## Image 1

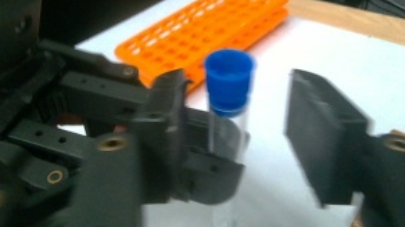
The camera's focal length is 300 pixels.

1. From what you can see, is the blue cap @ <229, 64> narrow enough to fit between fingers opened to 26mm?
Yes
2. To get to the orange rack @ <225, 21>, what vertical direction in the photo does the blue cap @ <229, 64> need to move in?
Up
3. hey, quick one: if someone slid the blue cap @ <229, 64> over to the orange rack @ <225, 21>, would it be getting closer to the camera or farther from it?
Farther
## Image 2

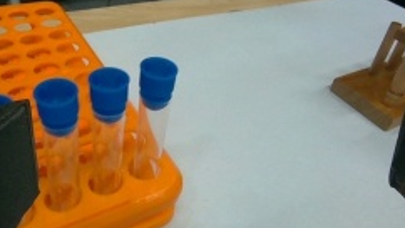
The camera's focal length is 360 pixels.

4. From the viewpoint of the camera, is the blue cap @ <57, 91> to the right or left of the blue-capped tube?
Left
